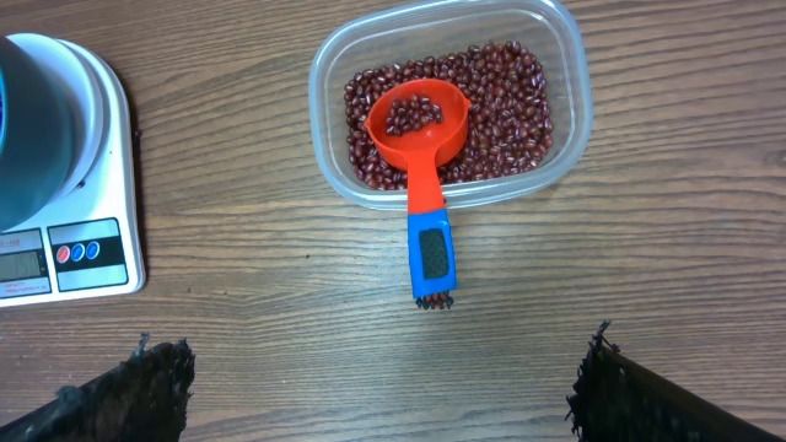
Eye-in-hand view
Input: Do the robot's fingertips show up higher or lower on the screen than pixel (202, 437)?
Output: higher
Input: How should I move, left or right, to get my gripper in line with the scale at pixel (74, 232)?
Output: left
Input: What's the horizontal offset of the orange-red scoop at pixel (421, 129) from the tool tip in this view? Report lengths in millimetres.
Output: right by 21
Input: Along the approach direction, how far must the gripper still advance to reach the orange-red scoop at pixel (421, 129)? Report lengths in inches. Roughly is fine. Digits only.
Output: 8
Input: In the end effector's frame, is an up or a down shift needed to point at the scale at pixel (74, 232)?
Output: down
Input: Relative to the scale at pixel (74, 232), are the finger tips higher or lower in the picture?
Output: lower
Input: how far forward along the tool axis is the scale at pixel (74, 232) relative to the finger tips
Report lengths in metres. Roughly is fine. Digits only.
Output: 0.22
